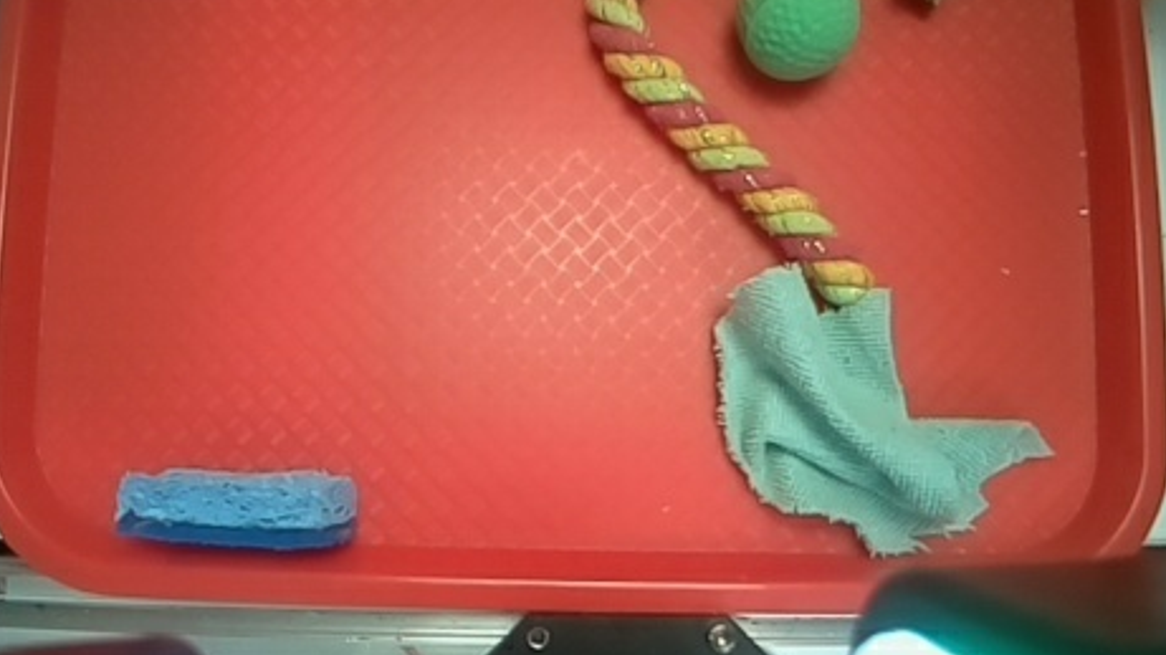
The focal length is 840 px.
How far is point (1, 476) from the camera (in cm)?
27.5
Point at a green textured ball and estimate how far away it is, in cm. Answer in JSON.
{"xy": [803, 16], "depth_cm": 26.6}
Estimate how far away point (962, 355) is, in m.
0.295
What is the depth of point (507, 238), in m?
0.295
